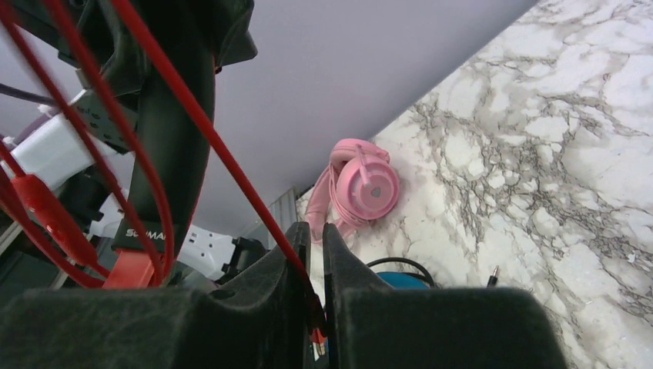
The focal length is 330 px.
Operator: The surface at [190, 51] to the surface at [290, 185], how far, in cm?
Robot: Roughly 69.1 centimetres.
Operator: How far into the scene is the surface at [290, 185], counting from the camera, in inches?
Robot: Roughly 33.2 inches.
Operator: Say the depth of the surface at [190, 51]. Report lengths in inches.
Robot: Roughly 6.1 inches.
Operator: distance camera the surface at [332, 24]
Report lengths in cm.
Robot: Roughly 62.9 centimetres.
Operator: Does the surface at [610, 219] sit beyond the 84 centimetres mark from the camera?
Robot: No.
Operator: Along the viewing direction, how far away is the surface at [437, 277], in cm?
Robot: Roughly 43.9 centimetres.
